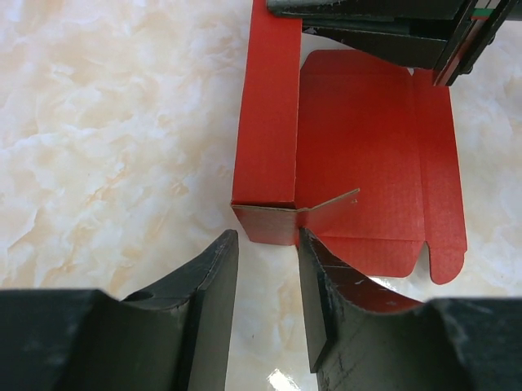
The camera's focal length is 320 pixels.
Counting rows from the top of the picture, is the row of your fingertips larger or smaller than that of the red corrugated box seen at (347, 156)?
Larger
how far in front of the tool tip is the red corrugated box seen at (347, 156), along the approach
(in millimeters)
71 millimeters
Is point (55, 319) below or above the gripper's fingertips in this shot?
Below
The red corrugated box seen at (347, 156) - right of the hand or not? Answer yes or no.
Yes
